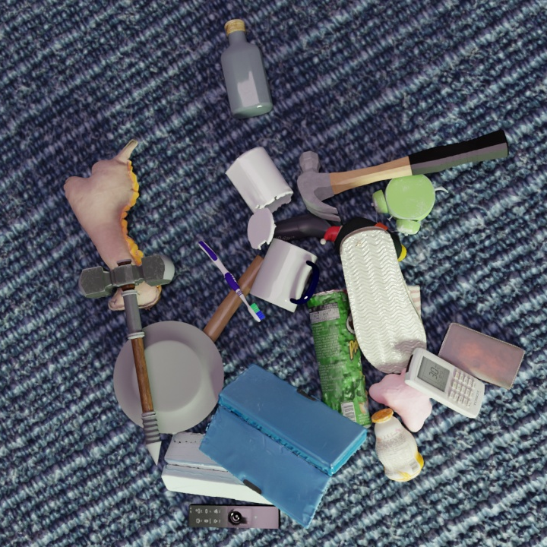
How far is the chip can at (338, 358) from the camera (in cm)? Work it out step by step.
Opposite edges: (331, 290), (352, 421)
Physical span across the line of sight ≈ 21.0 cm
Span in the image = √((352 - 331)² + (421 - 290)²) = 133 px
Focal length ≈ 700 px
Distance = focal length × physical span / span in the image = 700 × 21.0 / 133 = 110.5 cm
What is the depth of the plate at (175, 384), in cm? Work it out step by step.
Opposite edges: (168, 321), (168, 434)
Physical span across the line of sight ≈ 18.0 cm
Span in the image = 434 - 321 = 113 px
Distance = focal length × physical span / span in the image = 700 × 18.0 / 113 = 111.5 cm
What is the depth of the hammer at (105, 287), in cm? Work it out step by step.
Opposite edges: (171, 260), (155, 463)
Physical span across the line of sight ≈ 32.0 cm
Span in the image = √((171 - 155)² + (463 - 260)²) = 204 px
Distance = focal length × physical span / span in the image = 700 × 32.0 / 204 = 109.8 cm
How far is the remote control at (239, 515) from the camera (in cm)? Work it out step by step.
Opposite edges: (188, 515), (280, 517)
Physical span across the line of sight ≈ 14.8 cm
Span in the image = √((280 - 188)² + (517 - 515)²) = 92 px
Distance = focal length × physical span / span in the image = 700 × 14.8 / 92 = 112.6 cm
